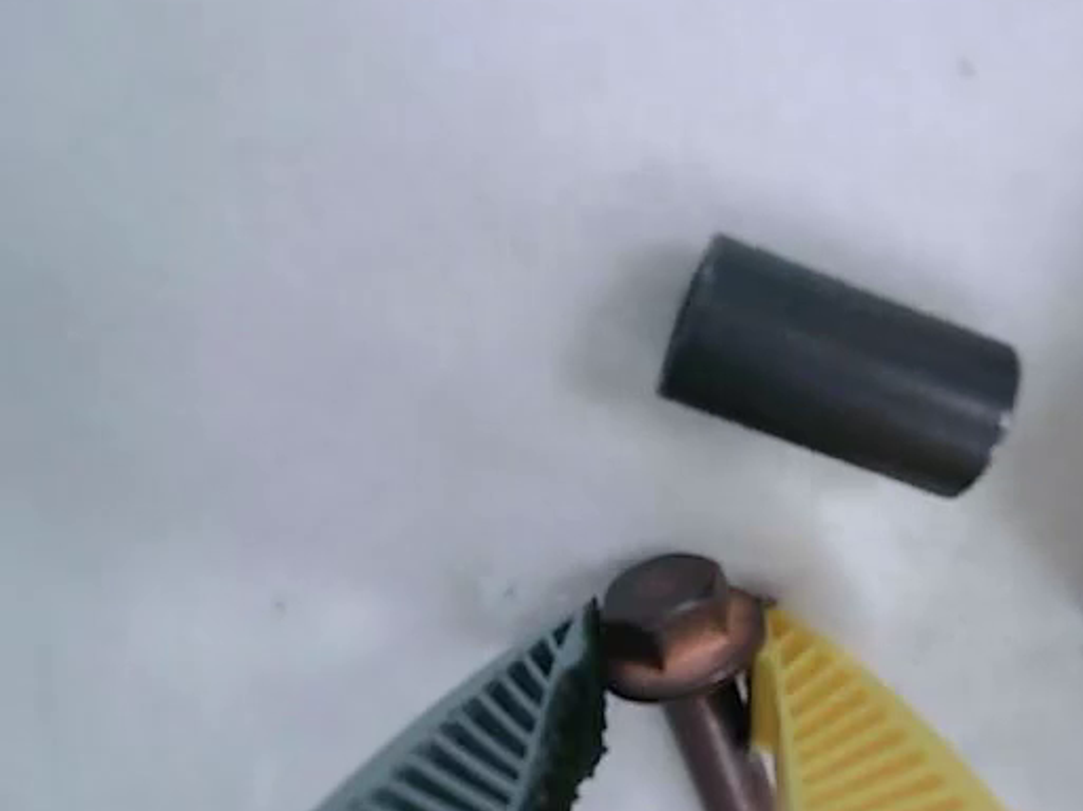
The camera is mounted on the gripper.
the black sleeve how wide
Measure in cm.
1.8 cm
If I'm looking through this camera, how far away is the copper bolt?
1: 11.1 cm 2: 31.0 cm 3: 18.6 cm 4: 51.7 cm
1
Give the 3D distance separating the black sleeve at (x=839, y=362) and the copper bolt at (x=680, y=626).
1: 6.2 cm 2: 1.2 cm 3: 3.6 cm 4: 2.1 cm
3
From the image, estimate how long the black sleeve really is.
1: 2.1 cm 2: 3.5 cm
2
